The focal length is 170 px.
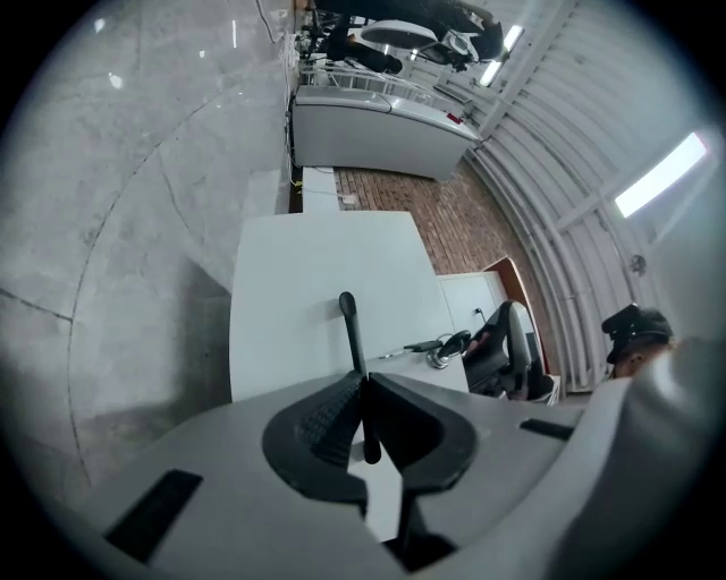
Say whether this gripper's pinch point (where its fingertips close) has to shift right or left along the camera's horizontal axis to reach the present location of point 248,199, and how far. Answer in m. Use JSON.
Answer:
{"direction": "left", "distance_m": 0.287}

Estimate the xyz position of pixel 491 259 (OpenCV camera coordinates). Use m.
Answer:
(1.191, -0.260, 1.338)

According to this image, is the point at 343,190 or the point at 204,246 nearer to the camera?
the point at 204,246

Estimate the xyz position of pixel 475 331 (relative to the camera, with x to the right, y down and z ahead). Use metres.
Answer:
(0.294, 0.112, 0.386)

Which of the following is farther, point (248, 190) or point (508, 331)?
point (248, 190)

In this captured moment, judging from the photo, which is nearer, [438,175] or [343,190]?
[343,190]

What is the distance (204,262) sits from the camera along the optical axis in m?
0.19

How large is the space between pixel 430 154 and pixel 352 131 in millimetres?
716

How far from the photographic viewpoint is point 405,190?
1395mm

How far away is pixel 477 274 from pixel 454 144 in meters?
1.45

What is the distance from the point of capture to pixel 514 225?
5.639ft

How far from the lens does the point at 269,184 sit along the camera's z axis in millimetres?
536

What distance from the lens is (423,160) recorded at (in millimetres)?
1276

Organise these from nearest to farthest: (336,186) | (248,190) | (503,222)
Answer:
(248,190)
(336,186)
(503,222)

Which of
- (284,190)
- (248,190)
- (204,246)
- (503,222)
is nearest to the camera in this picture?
(204,246)

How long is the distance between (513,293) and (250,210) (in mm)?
786

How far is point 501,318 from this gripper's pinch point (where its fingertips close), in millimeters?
179

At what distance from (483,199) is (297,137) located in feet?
6.96

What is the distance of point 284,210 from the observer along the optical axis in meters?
0.85

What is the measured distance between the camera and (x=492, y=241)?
56.84 inches

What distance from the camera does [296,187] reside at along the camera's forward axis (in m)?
1.08

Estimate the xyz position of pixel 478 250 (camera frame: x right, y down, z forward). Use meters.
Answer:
(1.032, -0.332, 1.330)

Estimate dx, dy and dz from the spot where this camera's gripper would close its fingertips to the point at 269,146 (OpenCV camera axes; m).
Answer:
(-0.358, -0.592, 0.380)

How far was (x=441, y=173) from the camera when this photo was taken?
1429 millimetres

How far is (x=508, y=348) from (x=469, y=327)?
248 mm

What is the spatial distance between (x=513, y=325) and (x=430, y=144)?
5.350ft
